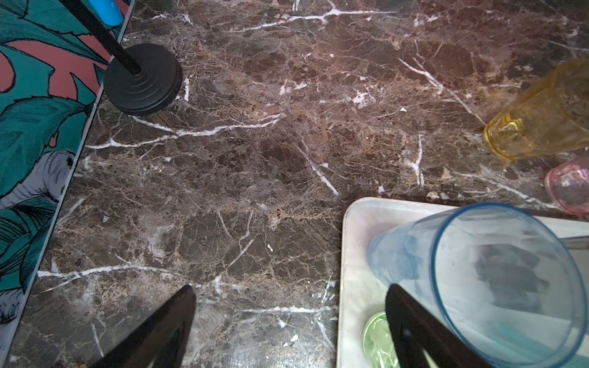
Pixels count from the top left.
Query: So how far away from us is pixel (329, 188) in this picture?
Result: Estimated at 0.275 m.
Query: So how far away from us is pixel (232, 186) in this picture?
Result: Estimated at 0.278 m.
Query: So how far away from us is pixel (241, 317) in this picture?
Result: Estimated at 0.239 m.
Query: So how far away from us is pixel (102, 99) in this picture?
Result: Estimated at 0.317 m.
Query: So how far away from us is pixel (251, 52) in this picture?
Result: Estimated at 0.333 m.
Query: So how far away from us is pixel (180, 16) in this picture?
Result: Estimated at 0.355 m.
